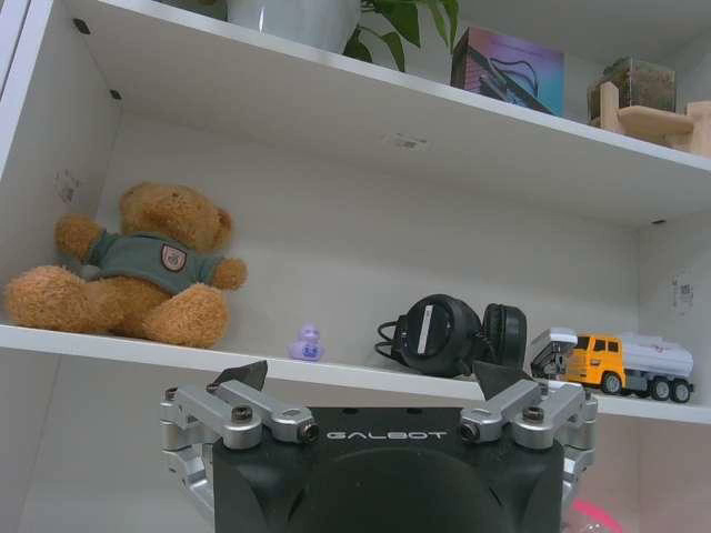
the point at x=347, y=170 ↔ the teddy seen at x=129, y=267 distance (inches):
14.6
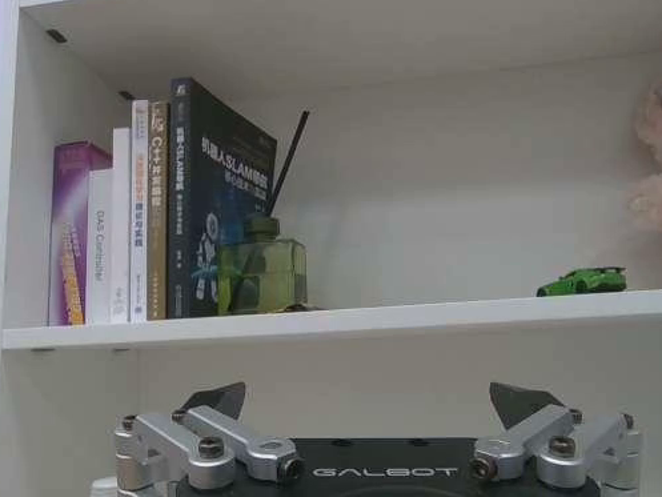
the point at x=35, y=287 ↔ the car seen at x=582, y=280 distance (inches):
20.3
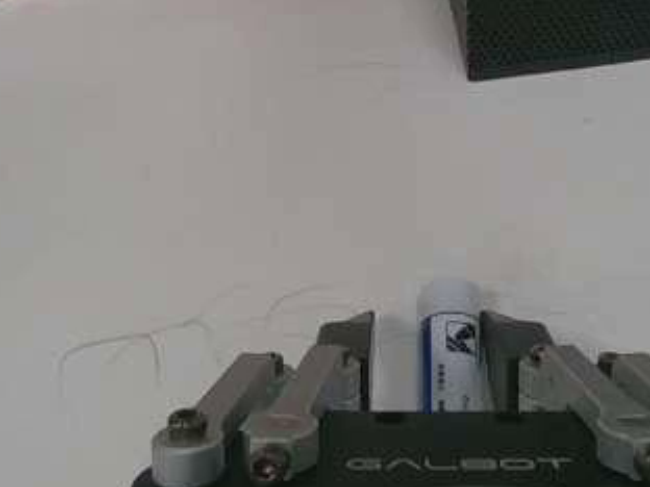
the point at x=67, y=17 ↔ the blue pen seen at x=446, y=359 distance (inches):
8.4
